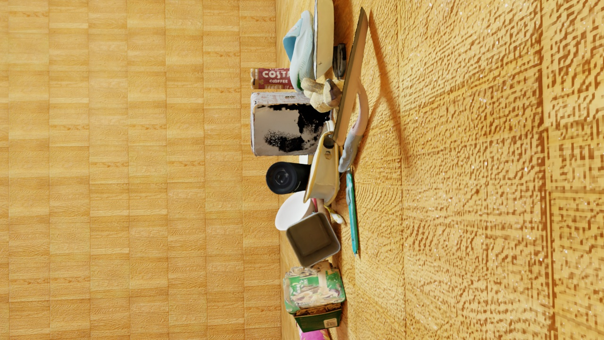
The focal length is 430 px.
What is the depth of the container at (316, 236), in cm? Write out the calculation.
Edge pixels: (302, 218), (323, 260)
Actual size across the view ~ 9.7 cm
Apparent size = sqrt((323 - 302)**2 + (260 - 218)**2) = 47 px
Depth = focal length * actual size / apparent size = 430 * 9.7 / 47 = 88.7 cm
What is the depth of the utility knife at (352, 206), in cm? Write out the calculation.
Edge pixels: (348, 170), (355, 254)
Actual size across the view ~ 14.5 cm
Apparent size = sqrt((355 - 348)**2 + (254 - 170)**2) = 84 px
Depth = focal length * actual size / apparent size = 430 * 14.5 / 84 = 74.2 cm
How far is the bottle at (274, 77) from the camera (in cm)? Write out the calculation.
Edge pixels: (250, 79), (290, 79)
Actual size across the view ~ 10.8 cm
Apparent size = 290 - 250 = 40 px
Depth = focal length * actual size / apparent size = 430 * 10.8 / 40 = 116.1 cm
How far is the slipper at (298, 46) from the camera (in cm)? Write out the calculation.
Edge pixels: (301, 13), (301, 92)
Actual size across the view ~ 18.5 cm
Apparent size = 92 - 13 = 79 px
Depth = focal length * actual size / apparent size = 430 * 18.5 / 79 = 100.7 cm
